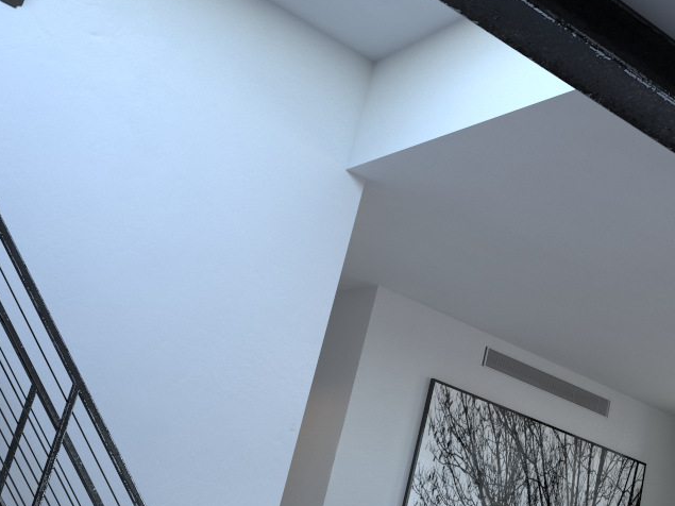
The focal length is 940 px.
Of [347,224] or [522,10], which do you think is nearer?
[522,10]

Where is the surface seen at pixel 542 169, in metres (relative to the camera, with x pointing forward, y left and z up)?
(4.68, -1.01, 0.41)

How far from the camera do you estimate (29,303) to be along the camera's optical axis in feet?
14.0

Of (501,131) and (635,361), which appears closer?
(501,131)

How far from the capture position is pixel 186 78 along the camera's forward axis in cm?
483

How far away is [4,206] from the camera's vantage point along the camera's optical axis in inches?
167

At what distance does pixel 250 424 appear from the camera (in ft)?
15.7

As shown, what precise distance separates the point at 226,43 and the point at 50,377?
1964 millimetres

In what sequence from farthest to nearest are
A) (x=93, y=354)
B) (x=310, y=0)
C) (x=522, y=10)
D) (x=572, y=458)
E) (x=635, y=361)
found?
(x=572, y=458)
(x=635, y=361)
(x=310, y=0)
(x=93, y=354)
(x=522, y=10)

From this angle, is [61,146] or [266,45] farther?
[266,45]

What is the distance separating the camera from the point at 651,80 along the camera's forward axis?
1115 mm

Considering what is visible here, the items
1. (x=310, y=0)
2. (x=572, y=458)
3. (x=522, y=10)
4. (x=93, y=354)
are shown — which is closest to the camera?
(x=522, y=10)

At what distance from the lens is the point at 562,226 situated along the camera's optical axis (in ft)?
17.4

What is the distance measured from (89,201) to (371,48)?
1.88 metres

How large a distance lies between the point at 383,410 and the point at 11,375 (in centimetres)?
359

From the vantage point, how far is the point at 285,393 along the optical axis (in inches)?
194

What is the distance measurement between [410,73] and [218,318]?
1670 mm

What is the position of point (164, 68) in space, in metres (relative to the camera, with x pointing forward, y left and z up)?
(4.76, 0.88, 0.93)

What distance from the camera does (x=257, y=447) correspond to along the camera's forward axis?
4800 mm

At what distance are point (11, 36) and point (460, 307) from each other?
4143 mm

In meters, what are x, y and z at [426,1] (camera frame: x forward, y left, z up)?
(4.80, -0.45, 1.27)

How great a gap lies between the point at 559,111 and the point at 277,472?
2.28 meters

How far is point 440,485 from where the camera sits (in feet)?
24.2
